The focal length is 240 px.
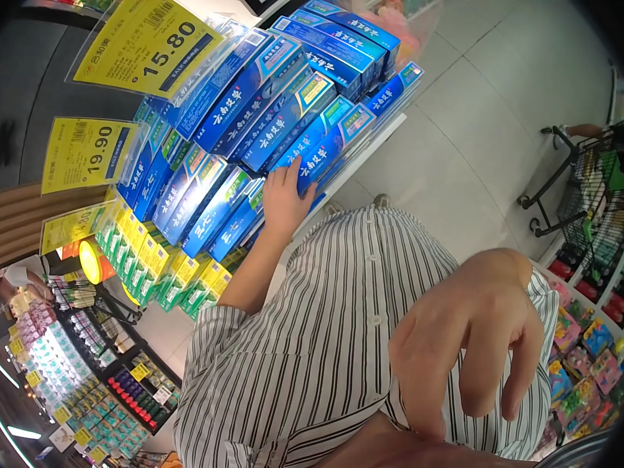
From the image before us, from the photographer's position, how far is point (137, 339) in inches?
80.45

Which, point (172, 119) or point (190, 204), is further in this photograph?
point (190, 204)

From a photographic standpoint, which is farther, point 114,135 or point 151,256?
point 151,256

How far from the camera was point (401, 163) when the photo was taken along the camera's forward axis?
1212 mm

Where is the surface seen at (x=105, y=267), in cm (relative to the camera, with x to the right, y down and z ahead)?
(-60.5, 9.0, 50.3)

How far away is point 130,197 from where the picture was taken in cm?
41.1

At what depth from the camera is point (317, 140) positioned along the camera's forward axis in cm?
44.7

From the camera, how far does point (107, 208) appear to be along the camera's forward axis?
41.8cm

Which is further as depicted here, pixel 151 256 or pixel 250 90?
pixel 151 256

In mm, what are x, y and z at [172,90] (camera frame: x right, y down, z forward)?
(-225, -244, 293)

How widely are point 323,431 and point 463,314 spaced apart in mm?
128

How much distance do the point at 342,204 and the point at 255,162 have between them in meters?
1.011

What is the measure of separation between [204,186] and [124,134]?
0.210 m

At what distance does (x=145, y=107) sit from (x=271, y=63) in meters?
0.298

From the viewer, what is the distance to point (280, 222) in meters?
0.415

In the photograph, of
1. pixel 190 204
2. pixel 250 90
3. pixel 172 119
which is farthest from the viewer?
pixel 190 204

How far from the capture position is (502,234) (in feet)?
3.859

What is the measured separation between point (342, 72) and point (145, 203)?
0.465 m

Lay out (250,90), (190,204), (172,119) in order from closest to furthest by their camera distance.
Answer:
(250,90)
(172,119)
(190,204)

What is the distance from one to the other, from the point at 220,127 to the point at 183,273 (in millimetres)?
350

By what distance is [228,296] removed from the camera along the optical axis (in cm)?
40.0

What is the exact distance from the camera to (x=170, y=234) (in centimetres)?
44.2

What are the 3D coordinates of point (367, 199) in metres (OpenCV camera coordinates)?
(0.318, -0.199, 1.338)
